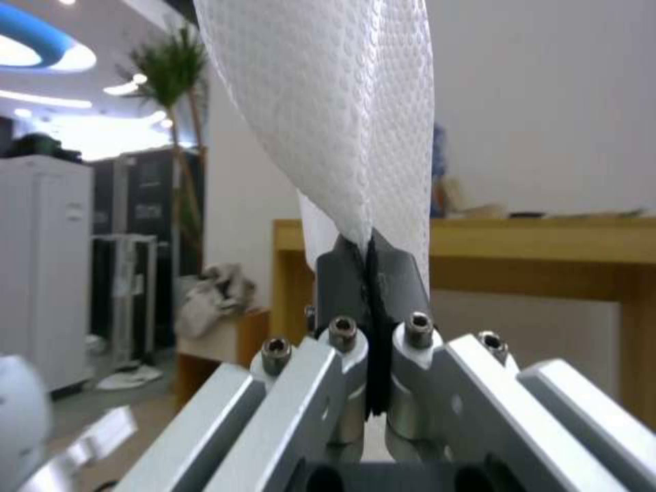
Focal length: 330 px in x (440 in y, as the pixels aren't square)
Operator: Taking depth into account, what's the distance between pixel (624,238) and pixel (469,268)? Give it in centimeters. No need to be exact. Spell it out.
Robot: fifty-five centimetres
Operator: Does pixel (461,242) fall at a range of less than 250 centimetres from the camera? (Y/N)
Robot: Y
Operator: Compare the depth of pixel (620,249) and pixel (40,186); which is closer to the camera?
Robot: pixel (620,249)
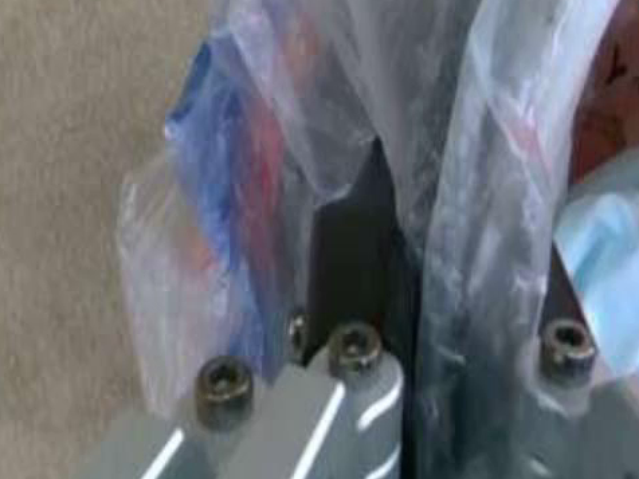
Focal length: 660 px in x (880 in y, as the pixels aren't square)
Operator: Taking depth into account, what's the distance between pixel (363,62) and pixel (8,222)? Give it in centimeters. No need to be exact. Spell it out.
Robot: thirty-four centimetres
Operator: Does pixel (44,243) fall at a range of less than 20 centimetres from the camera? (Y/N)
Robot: N
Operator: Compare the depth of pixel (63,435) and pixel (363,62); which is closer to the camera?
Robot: pixel (363,62)
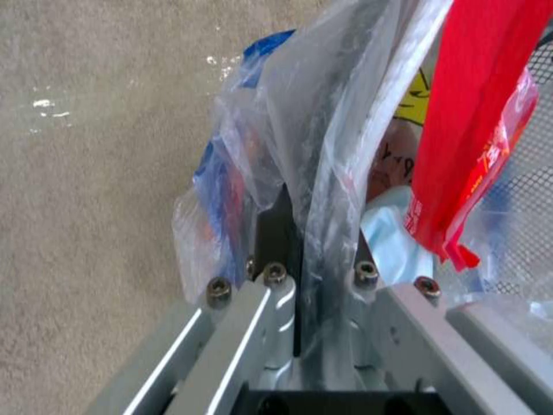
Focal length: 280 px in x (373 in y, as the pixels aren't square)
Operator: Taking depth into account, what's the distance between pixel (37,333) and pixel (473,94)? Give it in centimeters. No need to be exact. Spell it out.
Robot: forty-seven centimetres
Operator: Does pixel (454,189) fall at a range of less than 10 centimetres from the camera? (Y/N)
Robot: N
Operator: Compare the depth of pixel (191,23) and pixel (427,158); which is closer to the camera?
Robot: pixel (427,158)
